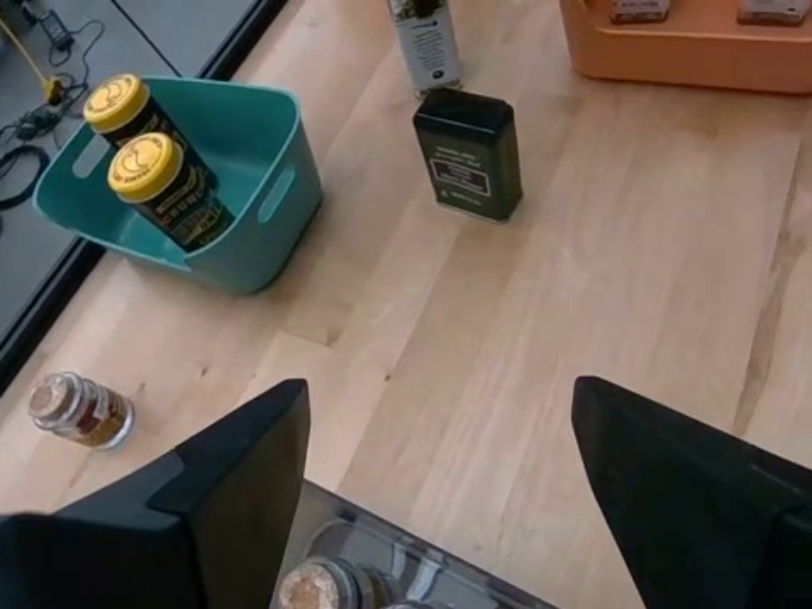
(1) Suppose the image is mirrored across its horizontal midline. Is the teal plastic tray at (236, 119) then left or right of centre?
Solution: Left
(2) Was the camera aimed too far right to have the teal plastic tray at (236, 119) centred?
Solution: Yes
